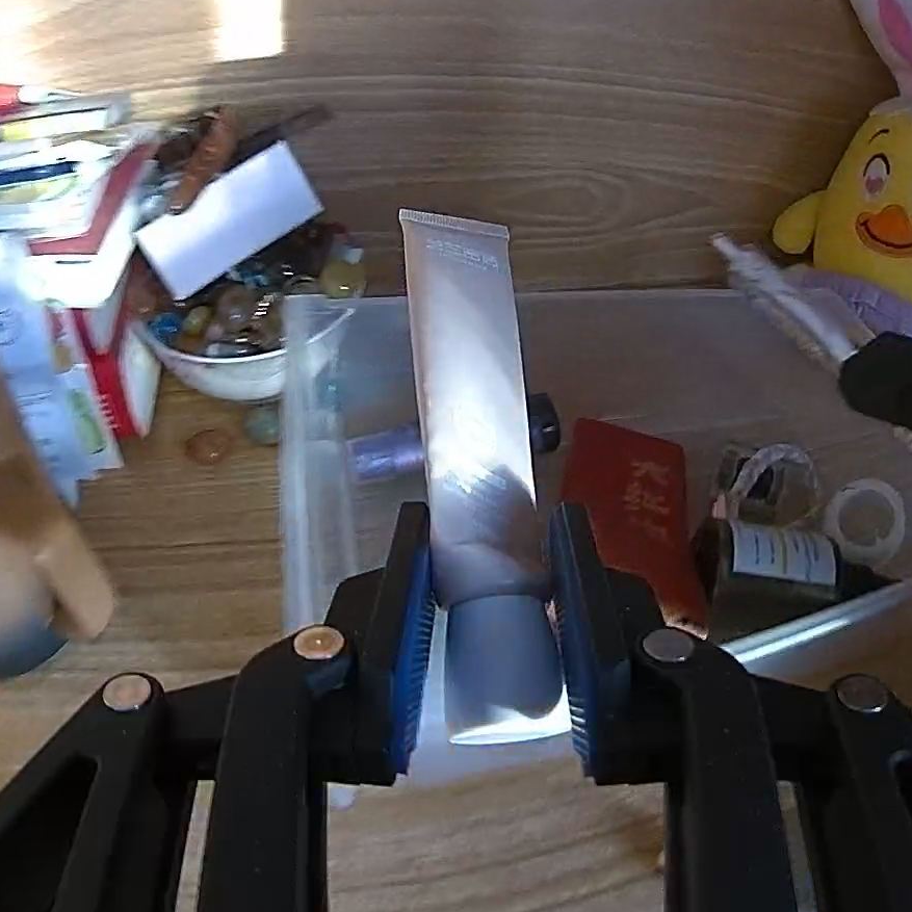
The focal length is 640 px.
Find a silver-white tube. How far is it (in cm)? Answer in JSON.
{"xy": [472, 378], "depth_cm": 13.3}
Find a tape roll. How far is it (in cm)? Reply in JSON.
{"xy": [867, 518], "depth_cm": 23.7}
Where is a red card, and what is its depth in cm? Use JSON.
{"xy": [628, 507], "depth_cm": 25.1}
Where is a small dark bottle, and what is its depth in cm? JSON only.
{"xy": [774, 554], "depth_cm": 20.3}
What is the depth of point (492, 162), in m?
0.333
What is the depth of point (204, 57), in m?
0.253
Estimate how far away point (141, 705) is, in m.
0.061
